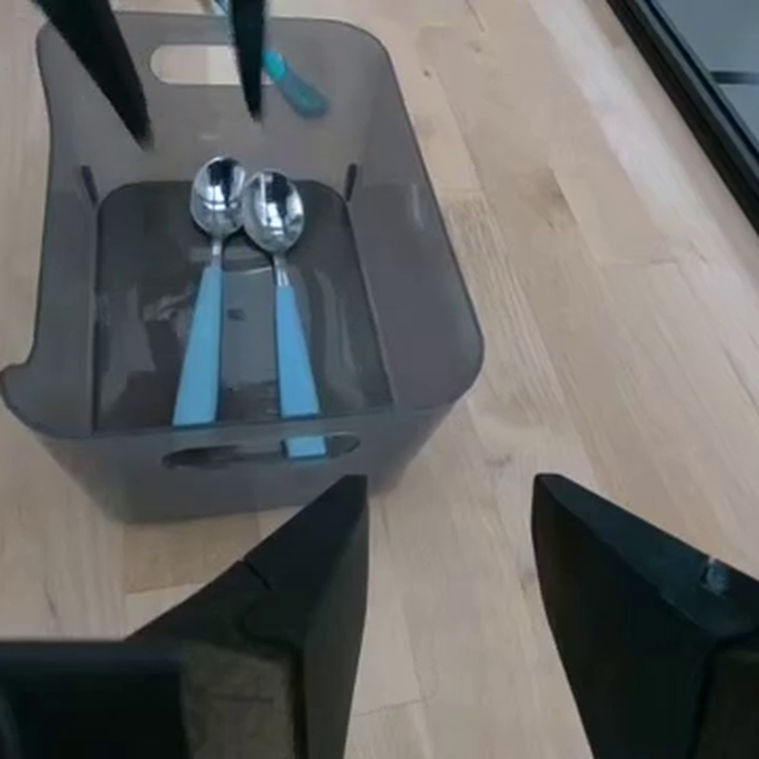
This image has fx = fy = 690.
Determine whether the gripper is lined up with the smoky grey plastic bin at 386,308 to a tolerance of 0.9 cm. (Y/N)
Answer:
N
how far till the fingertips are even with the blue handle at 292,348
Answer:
Roughly 17.9 cm ahead of the tips.
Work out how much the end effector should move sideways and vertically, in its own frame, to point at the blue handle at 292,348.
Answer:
Move 5.0 cm left and 3.2 cm down.
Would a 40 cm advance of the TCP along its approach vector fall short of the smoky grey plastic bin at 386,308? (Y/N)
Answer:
N
